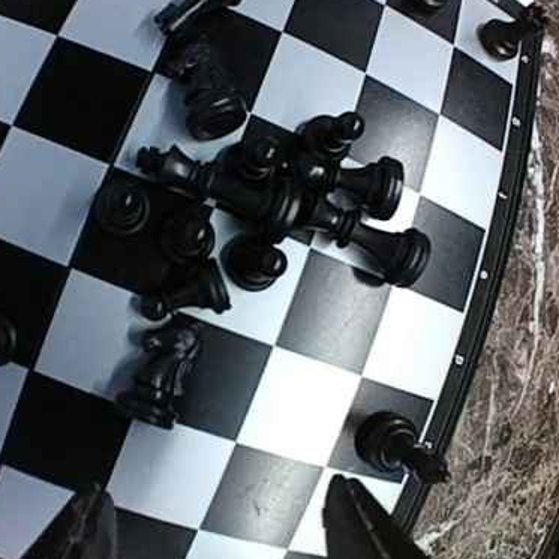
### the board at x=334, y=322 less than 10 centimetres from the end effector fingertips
Yep

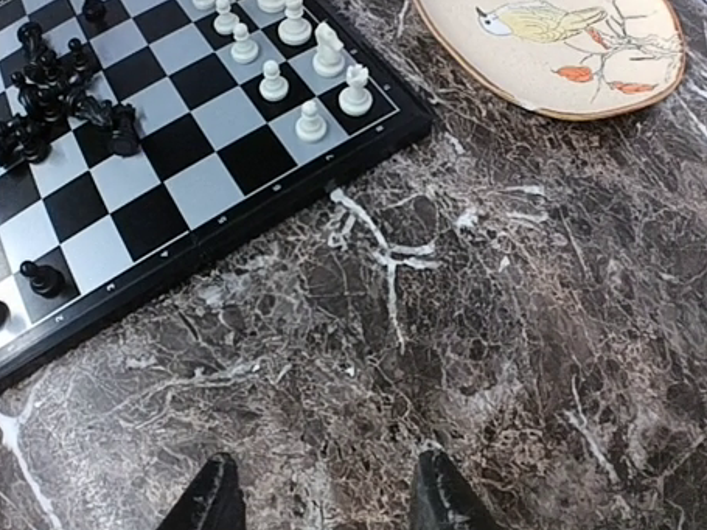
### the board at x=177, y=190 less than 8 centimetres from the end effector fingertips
Nope

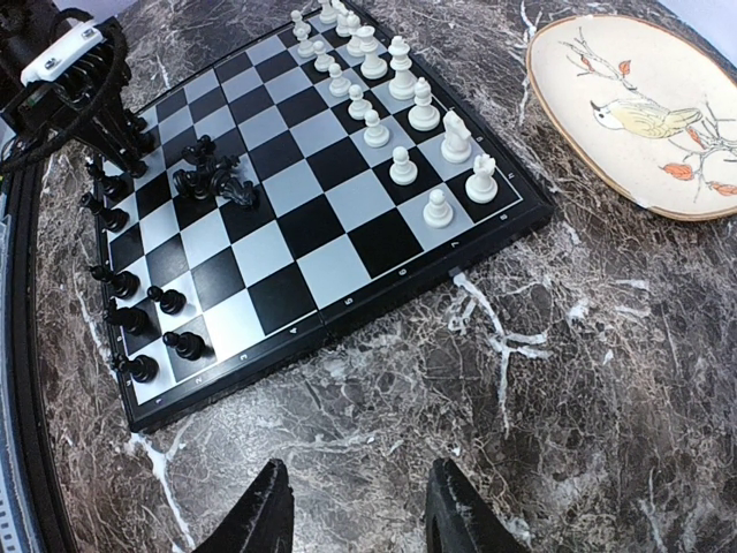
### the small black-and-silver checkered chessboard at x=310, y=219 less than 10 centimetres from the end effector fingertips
Nope

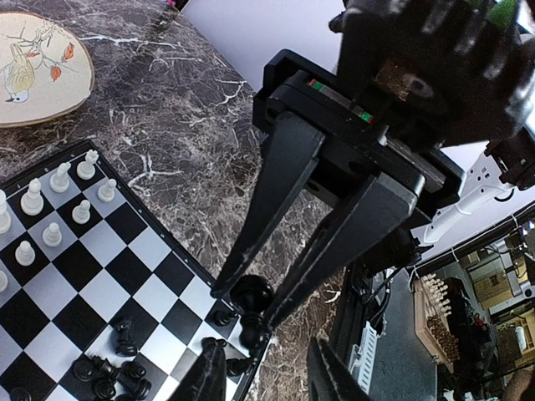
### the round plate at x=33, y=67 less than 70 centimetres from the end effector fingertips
Yep

